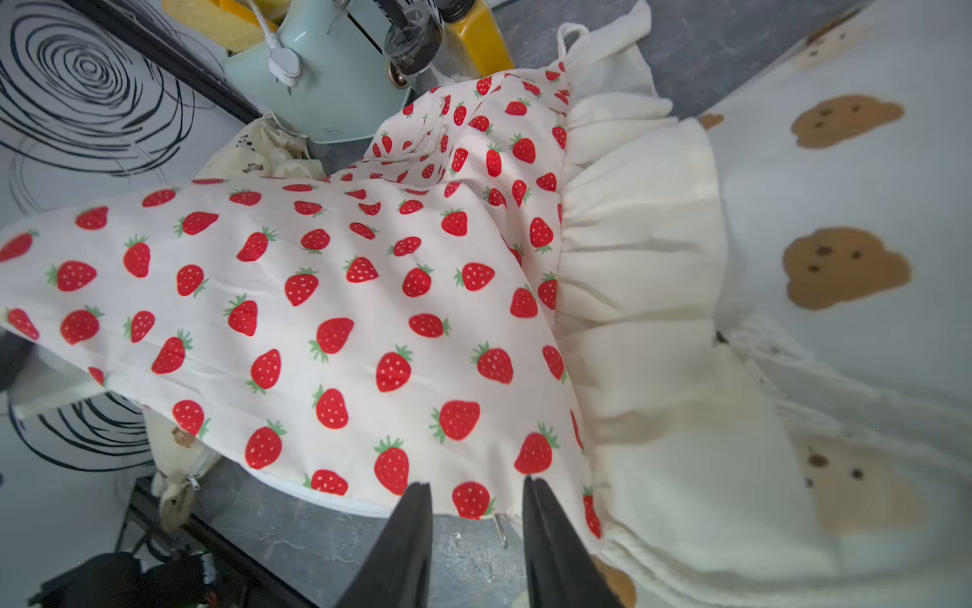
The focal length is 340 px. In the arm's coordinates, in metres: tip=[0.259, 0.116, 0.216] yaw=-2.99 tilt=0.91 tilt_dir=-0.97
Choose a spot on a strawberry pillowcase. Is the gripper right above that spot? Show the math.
Strawberry pillowcase: pixel (329, 321)
Where the gripper would land: (556, 471)
Gap right in the picture ≈ -0.101 m
Gap up in the picture ≈ 0.065 m
Picture right, in the arm's axes = (cos(yaw), sin(yaw)) = (cos(-2.99), sin(-2.99)) = (-0.989, -0.151)
Picture up, in the arm's axes = (-sin(yaw), cos(yaw)) = (0.151, -0.989)
Move = gap right × picture right + gap up × picture up = -0.101 × (-0.989, -0.151) + 0.065 × (0.151, -0.989) = (0.110, -0.049) m
Target = tip + move = (0.259, 0.116) + (0.110, -0.049) = (0.369, 0.067) m
Distance to move = √(0.110² + (-0.049)²) = 0.120 m
Lined up (within 0.02 m)? 0.120 ≥ 0.02, so no
